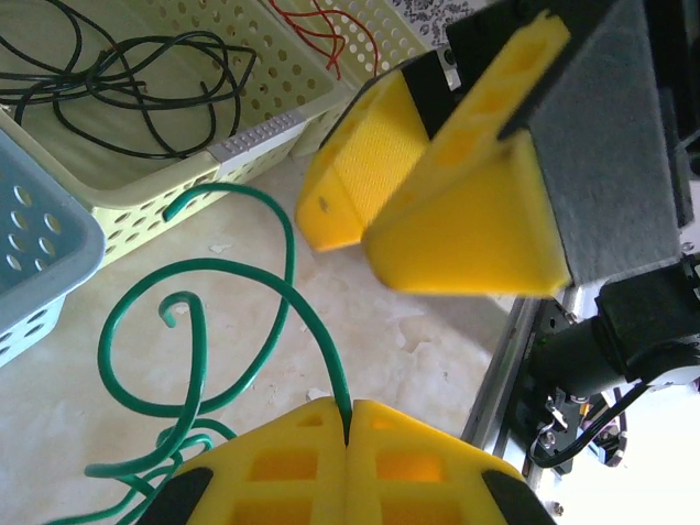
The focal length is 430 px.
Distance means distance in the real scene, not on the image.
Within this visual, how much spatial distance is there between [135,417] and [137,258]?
90 mm

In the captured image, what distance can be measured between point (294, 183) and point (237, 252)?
9.5 centimetres

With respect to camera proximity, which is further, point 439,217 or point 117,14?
point 117,14

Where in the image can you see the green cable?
[291, 262]

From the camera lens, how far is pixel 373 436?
7.4 centimetres

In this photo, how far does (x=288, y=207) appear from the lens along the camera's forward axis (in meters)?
0.340

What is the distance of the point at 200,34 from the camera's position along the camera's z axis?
0.304 meters

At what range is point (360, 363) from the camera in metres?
0.300

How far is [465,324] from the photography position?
0.390 meters

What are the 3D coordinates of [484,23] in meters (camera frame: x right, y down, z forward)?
(0.040, -0.071, 0.129)

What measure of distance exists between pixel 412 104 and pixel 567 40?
0.071m

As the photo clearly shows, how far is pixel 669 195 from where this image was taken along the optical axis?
90mm

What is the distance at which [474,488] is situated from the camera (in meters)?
0.060

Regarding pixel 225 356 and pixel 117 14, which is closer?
pixel 225 356

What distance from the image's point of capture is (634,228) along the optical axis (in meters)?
0.088

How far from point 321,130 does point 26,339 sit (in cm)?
25.2

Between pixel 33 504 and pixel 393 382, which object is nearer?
pixel 33 504

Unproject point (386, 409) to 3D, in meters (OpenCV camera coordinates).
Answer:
(0.007, 0.029, 0.085)
